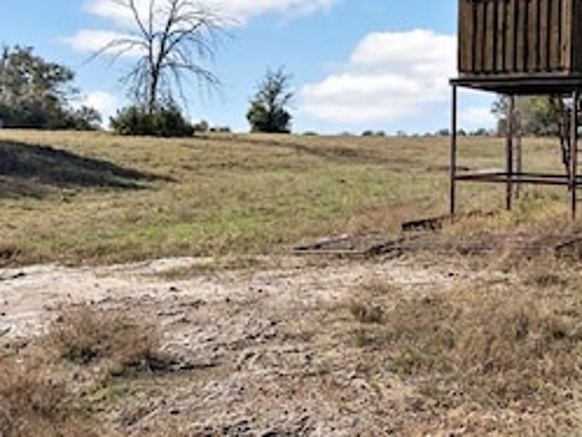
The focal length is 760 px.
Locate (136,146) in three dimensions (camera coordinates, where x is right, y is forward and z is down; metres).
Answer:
(-5.95, 32.47, -3.00)

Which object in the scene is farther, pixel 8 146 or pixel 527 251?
pixel 8 146

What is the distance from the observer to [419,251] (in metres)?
10.1

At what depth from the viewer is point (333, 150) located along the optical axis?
37.9m

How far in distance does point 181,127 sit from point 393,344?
3711 cm

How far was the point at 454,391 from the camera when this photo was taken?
4663mm

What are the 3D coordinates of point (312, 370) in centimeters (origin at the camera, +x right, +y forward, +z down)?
(18, 534, 103)

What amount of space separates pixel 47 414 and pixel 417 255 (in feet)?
19.6

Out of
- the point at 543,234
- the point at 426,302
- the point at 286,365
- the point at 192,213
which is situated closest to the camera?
the point at 286,365

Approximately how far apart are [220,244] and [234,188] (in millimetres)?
10257

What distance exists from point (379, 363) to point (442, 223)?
752 cm

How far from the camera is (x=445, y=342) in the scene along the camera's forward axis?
5.62m

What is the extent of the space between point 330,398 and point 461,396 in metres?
0.80

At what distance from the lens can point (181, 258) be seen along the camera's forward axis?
10.8m

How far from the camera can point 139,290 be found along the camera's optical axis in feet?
27.7

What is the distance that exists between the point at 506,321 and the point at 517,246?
3706mm

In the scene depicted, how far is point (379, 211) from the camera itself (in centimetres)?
1566

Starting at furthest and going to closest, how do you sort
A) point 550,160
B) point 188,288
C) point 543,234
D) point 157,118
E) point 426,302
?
point 157,118 → point 550,160 → point 543,234 → point 188,288 → point 426,302

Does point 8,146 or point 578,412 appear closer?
point 578,412

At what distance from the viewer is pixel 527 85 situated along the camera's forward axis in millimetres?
13021

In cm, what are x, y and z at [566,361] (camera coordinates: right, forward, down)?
(187, 495, 98)

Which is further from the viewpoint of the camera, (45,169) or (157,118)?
(157,118)

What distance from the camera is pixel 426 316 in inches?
248
